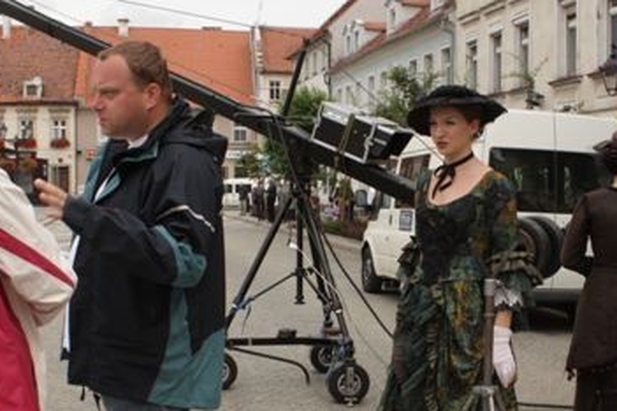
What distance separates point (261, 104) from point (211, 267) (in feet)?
19.9

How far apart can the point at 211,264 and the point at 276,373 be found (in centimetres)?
575

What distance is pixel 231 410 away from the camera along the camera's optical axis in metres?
7.02

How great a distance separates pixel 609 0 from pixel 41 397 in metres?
19.9

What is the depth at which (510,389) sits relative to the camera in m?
3.92

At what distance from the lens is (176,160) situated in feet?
9.04

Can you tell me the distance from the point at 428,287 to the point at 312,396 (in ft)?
12.3

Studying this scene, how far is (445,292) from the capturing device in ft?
12.7

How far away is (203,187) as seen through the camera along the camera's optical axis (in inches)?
108

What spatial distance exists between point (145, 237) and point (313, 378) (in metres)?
5.89

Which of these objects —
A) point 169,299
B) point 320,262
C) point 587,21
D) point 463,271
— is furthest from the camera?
point 587,21

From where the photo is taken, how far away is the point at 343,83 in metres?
47.5

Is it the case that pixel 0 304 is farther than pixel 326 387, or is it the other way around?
pixel 326 387

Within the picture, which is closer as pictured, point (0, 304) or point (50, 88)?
point (0, 304)

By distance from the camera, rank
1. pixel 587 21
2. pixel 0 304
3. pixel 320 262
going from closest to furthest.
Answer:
pixel 0 304, pixel 320 262, pixel 587 21

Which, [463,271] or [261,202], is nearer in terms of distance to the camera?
[463,271]

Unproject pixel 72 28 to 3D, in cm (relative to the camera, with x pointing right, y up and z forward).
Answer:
(-213, 160, 883)

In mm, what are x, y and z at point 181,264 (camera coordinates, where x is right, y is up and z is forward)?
(-334, -156, 2556)

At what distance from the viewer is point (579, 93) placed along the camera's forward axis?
21.2 m

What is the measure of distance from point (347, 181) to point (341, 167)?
751 inches

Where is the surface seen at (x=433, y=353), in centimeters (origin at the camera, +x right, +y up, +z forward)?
(51, -61, 389)

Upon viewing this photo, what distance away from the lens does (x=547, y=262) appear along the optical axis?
745cm

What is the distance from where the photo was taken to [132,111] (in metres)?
2.83
